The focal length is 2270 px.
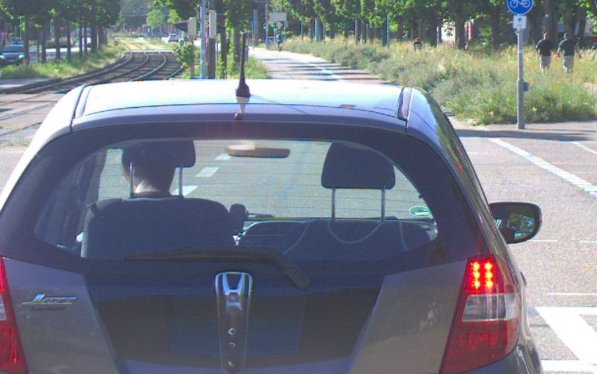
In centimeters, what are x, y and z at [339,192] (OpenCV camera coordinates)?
(13, 2, 710)

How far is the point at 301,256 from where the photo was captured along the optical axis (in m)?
8.19

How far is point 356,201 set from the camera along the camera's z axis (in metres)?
7.10

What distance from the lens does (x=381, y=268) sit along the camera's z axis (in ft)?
22.1

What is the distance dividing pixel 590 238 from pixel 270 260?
47.0ft

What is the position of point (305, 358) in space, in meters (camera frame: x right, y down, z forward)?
(0.02, 0.43, 5.78)

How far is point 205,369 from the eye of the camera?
579 cm

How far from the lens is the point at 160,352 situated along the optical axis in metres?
5.82

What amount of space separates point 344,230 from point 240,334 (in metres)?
1.07

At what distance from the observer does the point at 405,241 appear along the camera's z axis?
7.19m

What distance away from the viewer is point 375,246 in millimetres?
7143

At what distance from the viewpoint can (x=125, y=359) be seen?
5854 mm

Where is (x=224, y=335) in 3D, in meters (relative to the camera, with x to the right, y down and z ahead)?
(-0.19, 0.37, 5.78)

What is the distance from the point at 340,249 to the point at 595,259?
12.8m

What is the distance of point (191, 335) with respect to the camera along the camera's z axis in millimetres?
5775
